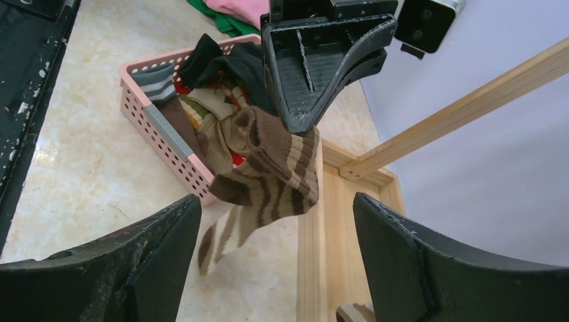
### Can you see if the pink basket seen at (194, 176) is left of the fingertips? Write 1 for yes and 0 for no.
1

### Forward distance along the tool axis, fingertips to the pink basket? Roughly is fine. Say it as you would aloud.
Six inches

